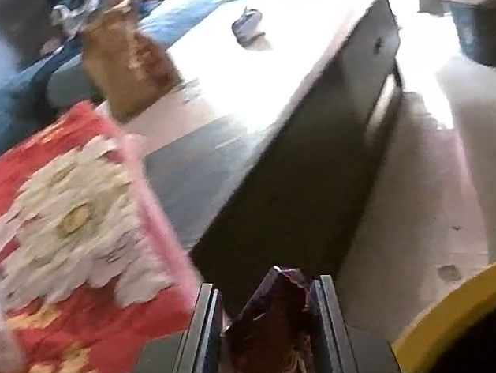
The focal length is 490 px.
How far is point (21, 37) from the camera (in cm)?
277.0
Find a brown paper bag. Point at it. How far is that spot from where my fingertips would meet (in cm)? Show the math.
Where the fingertips would meet: at (264, 319), depth ≈ 12.9 cm
Brown paper bag: at (130, 68), depth ≈ 107.6 cm
Forward = object depth - fingertip depth = 107.6 - 12.9 = 94.7 cm
Right of the fingertips ≈ -30.1 cm
Down from the fingertips ≈ -30.4 cm
Total distance = sqrt(forward^2 + right^2 + down^2) = sqrt(94.7^2 + (-30.1)^2 + (-30.4)^2) = 103.9 cm
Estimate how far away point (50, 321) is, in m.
0.327
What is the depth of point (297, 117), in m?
0.849
